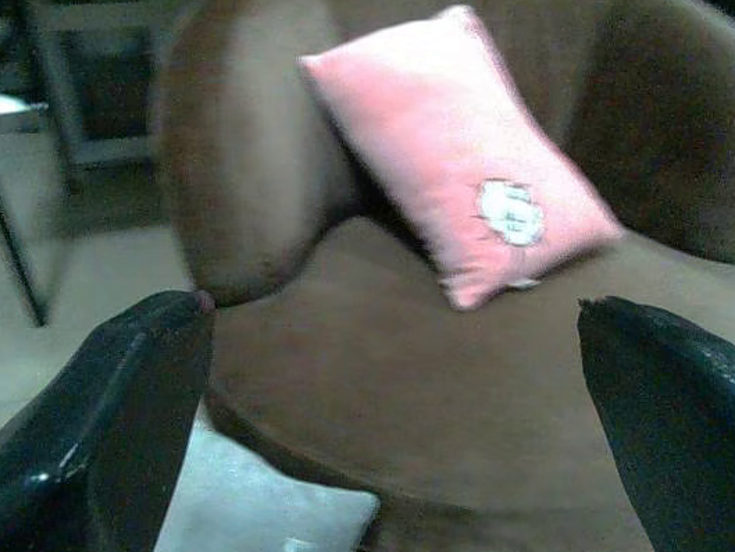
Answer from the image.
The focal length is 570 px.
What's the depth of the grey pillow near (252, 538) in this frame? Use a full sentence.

Looking through the camera, the grey pillow near (252, 538) is about 0.530 m away.

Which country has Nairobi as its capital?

Kenya

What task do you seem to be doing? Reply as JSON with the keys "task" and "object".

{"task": "reaching towards a pillow on a seat, probably to pick it up", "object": "pink pillow"}

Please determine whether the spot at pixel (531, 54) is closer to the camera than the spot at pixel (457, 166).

no

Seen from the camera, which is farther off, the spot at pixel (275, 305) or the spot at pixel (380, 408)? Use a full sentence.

Looking at the spot at pixel (275, 305) and the spot at pixel (380, 408), the one further back is the spot at pixel (275, 305).

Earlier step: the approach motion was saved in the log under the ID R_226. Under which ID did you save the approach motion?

R_226

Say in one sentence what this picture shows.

Your two black gripper fingers are open over a brown seat with a small pink pillow on it, and a pale pillow shows below.

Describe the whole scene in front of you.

A small pink pillow with a white patch rests on a brown chair-like piece of furniture, between your two dark gripper fingers. A whitish pillow is partly visible at the lower left. The background on the left shows a pale floor and some furniture legs and frames, all a little blurry.

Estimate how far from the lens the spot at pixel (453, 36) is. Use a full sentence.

In camera coordinates, the spot at pixel (453, 36) has a depth of 0.746 m.

